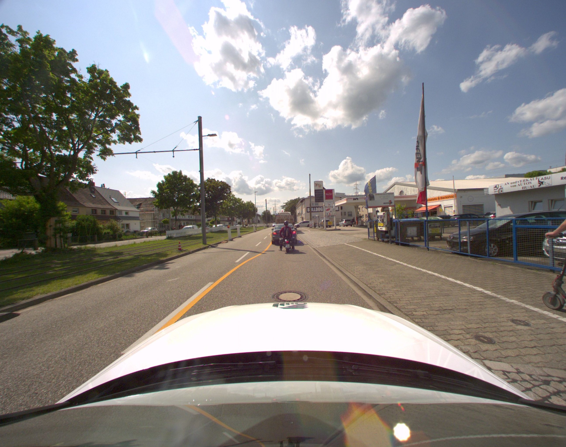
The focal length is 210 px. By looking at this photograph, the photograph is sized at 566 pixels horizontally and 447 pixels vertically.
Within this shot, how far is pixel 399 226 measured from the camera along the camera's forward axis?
10.8 m

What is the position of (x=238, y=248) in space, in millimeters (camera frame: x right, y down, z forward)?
(-3078, 1664, 13470)

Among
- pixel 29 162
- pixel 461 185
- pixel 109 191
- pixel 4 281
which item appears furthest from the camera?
pixel 109 191

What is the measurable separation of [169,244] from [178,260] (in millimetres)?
11737

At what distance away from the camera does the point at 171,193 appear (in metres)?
29.4

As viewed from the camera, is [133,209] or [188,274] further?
[133,209]

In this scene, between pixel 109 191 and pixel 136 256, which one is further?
pixel 109 191

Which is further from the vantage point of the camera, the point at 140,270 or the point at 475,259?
the point at 140,270

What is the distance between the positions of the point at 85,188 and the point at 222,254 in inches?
568

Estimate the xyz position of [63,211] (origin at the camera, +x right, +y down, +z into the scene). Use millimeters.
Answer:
(-15779, -771, 14944)

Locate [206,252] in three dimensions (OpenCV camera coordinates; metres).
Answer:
(-4.75, 1.78, 12.44)

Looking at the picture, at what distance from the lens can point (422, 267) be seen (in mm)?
6083

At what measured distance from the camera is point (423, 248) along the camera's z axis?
10007mm

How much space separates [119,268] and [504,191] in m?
21.7

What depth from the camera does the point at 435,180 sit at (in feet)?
137

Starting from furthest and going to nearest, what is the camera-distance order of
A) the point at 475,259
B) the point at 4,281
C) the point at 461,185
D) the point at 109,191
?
the point at 109,191, the point at 461,185, the point at 4,281, the point at 475,259

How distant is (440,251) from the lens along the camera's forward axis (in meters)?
8.72

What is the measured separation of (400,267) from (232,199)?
6200cm

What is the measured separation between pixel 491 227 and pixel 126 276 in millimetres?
11402

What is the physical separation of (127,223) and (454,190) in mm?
58661

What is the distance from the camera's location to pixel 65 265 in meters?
9.98

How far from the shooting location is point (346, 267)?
21.7ft

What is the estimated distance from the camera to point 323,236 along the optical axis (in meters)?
19.9
